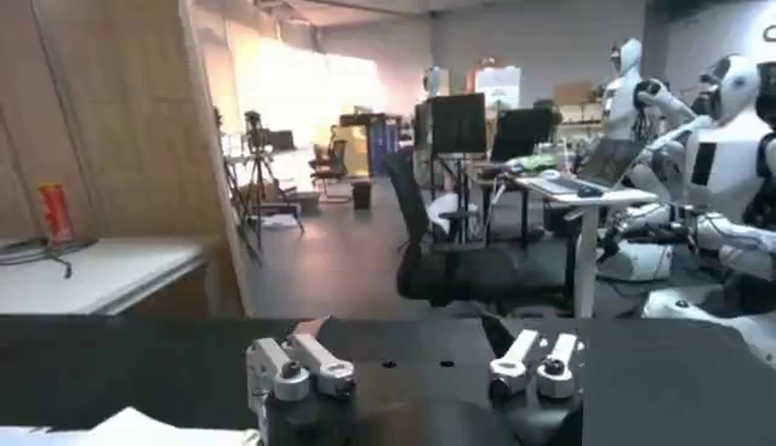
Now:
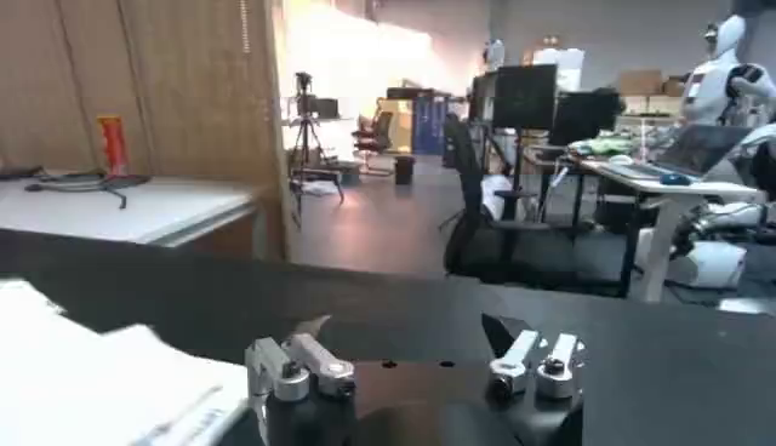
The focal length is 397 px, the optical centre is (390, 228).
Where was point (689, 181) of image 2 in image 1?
[601, 192]
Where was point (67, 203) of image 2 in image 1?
[9, 276]
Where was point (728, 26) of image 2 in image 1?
[626, 48]
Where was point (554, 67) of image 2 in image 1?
[482, 95]
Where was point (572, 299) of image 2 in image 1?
[473, 324]
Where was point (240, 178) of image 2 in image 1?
[189, 231]
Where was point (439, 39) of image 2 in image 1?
[385, 65]
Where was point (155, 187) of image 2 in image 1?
[102, 249]
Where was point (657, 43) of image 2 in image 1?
[584, 56]
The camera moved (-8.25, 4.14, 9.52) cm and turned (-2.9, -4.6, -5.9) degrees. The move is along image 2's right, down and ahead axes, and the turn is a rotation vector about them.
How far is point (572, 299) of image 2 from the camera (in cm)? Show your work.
In image 1: (473, 324)
Lens distortion: small
Without the rotation = (473, 324) rotated by (2.9, 4.6, 5.9) degrees = (496, 314)
Parallax in x = 496 − 572 = -76 px
Pixels from centre = 496 − 390 = 106 px
Depth = (focal length × move right − pixels from centre × move ahead) / parallax = (397 × (-8.25) − 106 × 9.52) / (-76) = (-3275.25 − 1009.12) / (-76) = -4284.37 / (-76) = 56.4 cm
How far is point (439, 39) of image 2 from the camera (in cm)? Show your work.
In image 1: (385, 65)
Lens distortion: small
Without the rotation = (385, 65) rotated by (2.9, 4.6, 5.9) degrees = (435, 42)
Parallax in x = 435 − 439 = -4 px, too small to triangulate
Depth by eye ≈ 675.6 cm
